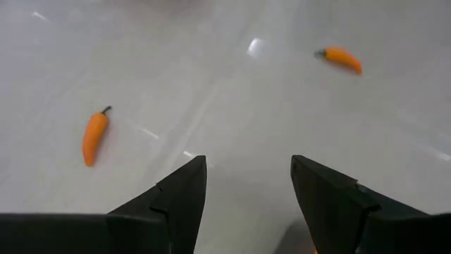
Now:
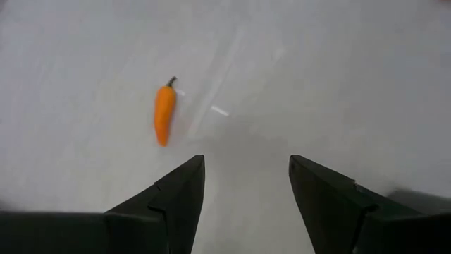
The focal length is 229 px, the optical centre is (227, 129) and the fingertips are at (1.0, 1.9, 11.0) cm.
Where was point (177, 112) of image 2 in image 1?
[108, 138]
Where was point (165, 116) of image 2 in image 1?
[95, 140]
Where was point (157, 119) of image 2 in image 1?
[86, 141]
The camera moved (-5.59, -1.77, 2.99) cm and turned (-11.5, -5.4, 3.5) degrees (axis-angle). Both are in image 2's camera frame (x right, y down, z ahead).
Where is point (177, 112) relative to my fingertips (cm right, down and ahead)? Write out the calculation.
In image 1: (108, 138)
Lens distortion: small
Without the rotation = (108, 138) rotated by (11.5, 5.4, -3.5) degrees = (133, 99)
Disparity in x = 133 − 177 = -44 px
Pixels from centre = 133 − 227 = -94 px
Depth = (focal length × move right − pixels from centre × move ahead) ÷ disparity = (229 × (-5.59) − (-94) × 2.99) ÷ (-44) = (-1280.11 − (-281.06)) ÷ (-44) = -999.05 ÷ (-44) = 22.7 cm
Right of the camera = (x − centre x) × depth ÷ focal length = (177 − 227) × 22.7 ÷ 229 = -5.0 cm
Down from the camera = (y − centre y) × depth ÷ focal length = (112 − 129) × 22.7 ÷ 229 = -1.7 cm
Offset = (right, down, depth) − fingertips = (-5.0, -1.7, 22.7) − (1.0, 1.9, 11.0) = (-6.0, -3.6, 11.7) cm
Would closing now pinch that exact spot? no
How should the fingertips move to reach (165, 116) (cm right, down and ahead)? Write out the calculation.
In image 1: (95, 140)
Lens distortion: small
Without the rotation = (95, 140) rotated by (11.5, 5.4, -3.5) degrees = (121, 101)
Disparity in x = 121 − 165 = -44 px
Pixels from centre = 121 − 227 = -106 px
Depth = (focal length × move right − pixels from centre × move ahead) ÷ disparity = (229 × (-5.59) − (-106) × 2.99) ÷ (-44) = (-1280.11 − (-316.94)) ÷ (-44) = -963.17 ÷ (-44) = 21.9 cm
Right of the camera = (x − centre x) × depth ÷ focal length = (165 − 227) × 21.9 ÷ 229 = -5.9 cm
Down from the camera = (y − centre y) × depth ÷ focal length = (116 − 129) × 21.9 ÷ 229 = -1.2 cm
Offset = (right, down, depth) − fingertips = (-5.9, -1.2, 21.9) − (1.0, 1.9, 11.0) = (-6.9, -3.1, 10.9) cm
Would closing now pinch that exact spot? no
